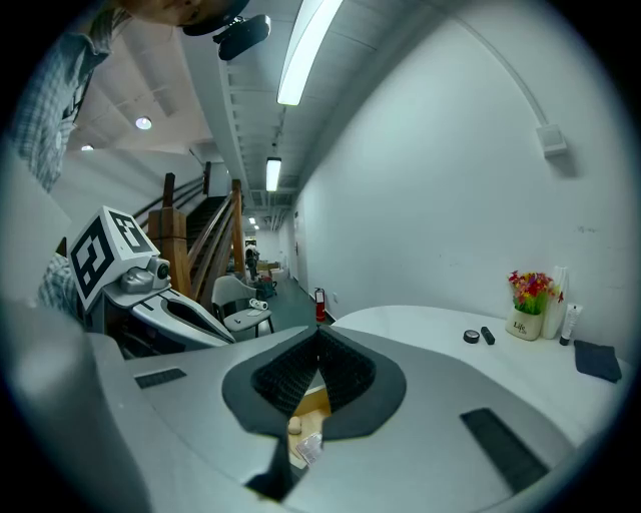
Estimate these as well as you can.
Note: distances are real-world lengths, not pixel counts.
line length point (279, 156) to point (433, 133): 2418 mm
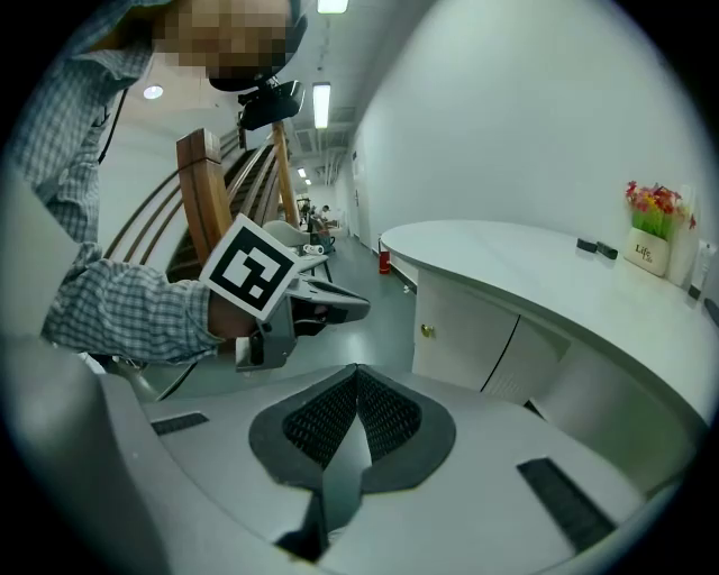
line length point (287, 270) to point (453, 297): 230 mm
